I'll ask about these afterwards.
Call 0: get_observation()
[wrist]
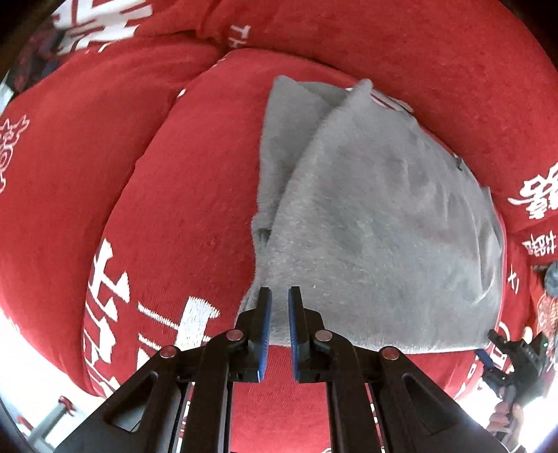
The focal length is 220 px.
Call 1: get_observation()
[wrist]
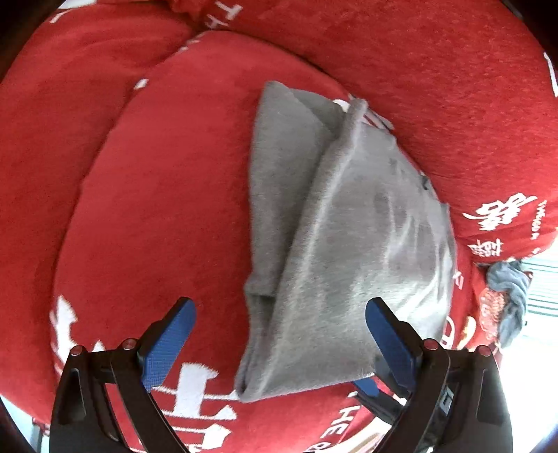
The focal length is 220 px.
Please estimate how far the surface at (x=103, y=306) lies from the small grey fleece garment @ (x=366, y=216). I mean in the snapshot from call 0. around 247mm
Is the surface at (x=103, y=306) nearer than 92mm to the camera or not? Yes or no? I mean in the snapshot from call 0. no
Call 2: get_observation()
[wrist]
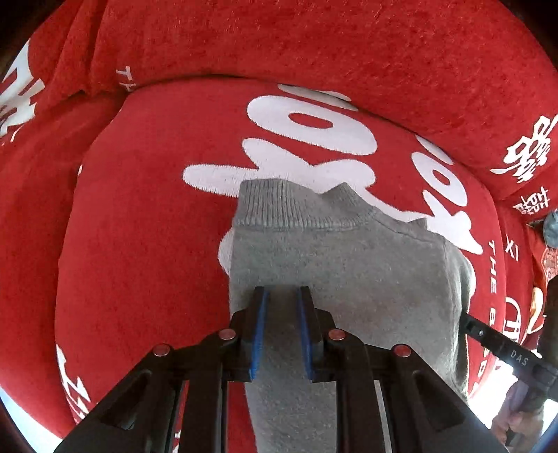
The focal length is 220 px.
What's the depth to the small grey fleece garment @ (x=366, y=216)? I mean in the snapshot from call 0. around 162mm
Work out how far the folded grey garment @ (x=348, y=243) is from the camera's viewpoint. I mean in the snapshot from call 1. around 148mm
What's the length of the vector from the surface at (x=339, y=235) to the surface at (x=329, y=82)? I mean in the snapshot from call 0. around 204mm
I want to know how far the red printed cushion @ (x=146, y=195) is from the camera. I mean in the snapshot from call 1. around 112mm
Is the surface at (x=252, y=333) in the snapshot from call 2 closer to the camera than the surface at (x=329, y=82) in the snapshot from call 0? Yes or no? yes
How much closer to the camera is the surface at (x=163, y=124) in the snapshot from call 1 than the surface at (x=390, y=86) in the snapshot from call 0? 87mm
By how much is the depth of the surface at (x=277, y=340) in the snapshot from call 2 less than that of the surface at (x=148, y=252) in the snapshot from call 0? 40mm
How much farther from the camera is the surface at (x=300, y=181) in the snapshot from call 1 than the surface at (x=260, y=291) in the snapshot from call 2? 32mm
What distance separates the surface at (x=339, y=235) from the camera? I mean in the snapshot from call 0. around 155mm
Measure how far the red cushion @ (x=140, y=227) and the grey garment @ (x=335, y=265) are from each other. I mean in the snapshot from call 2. around 145mm
